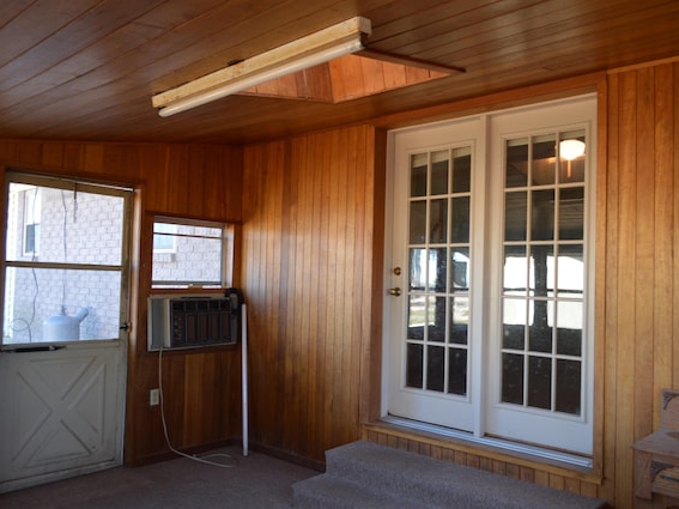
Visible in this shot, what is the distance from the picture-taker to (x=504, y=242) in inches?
155

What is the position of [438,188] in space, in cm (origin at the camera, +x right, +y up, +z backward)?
(68, 45, -429)

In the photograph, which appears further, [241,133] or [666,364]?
[241,133]

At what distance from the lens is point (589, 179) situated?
3577mm

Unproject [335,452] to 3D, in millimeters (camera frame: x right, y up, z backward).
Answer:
(-23, -1258, -4000)

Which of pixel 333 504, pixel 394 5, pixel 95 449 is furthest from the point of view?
pixel 95 449

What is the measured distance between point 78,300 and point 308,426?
1.92m

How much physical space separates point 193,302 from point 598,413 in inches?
122

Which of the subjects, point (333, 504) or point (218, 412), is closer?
point (333, 504)

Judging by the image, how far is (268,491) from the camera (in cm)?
420

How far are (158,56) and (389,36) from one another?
99 centimetres

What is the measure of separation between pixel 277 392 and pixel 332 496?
1.44m

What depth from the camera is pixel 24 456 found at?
4.19 m

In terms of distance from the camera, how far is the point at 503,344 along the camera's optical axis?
3.91 meters

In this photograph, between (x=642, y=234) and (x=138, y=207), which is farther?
(x=138, y=207)

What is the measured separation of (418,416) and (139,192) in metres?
2.64

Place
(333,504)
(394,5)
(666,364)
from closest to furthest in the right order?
(394,5) < (666,364) < (333,504)

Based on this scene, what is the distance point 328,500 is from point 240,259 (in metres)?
2.36

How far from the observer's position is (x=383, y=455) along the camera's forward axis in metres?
3.91

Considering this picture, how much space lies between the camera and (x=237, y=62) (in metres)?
2.87

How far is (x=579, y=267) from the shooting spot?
11.9 ft

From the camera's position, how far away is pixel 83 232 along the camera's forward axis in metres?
4.59

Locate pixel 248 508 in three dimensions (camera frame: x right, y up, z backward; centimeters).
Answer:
(-57, -158, -391)
